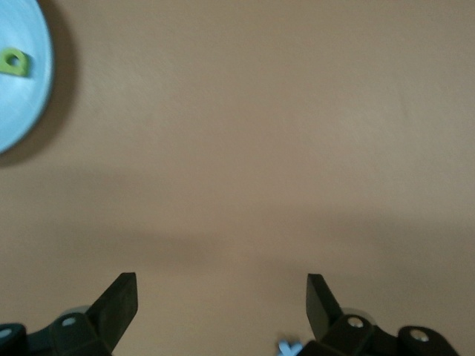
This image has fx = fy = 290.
- How far ahead along the tool axis is the blue plate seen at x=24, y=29 from the TCP?
(a) 7.8 cm (b) 12.2 cm
- (b) 12.2 cm
- How far is the blue plate from the tool's pointing line, up or down, in the wrist camera image?
(a) down 19.5 cm (b) up 19.5 cm
- (b) up 19.5 cm
- Quick one: is the blue plate leftward of the tool tip?
(a) No (b) Yes
- (b) Yes
